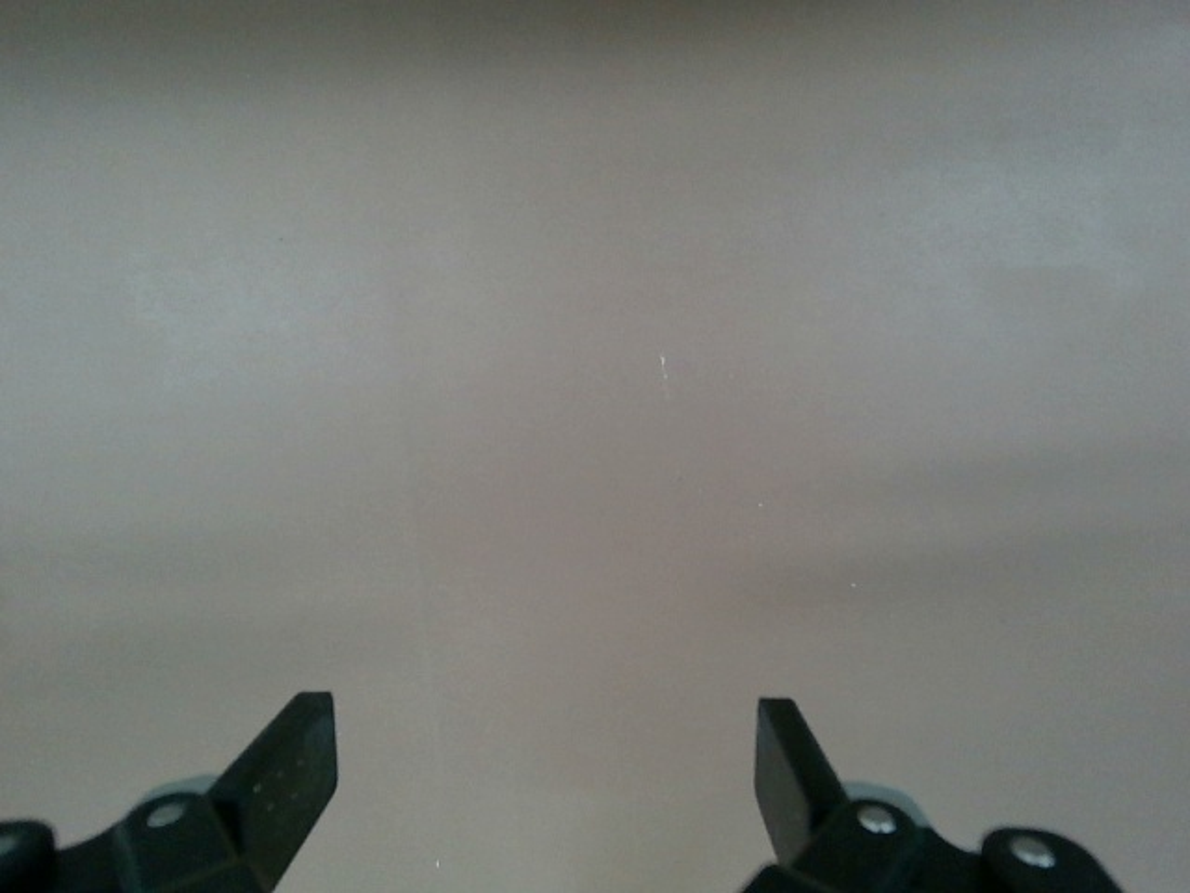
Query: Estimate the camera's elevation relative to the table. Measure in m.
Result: 0.57
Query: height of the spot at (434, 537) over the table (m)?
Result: 0.00
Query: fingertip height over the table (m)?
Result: 0.41
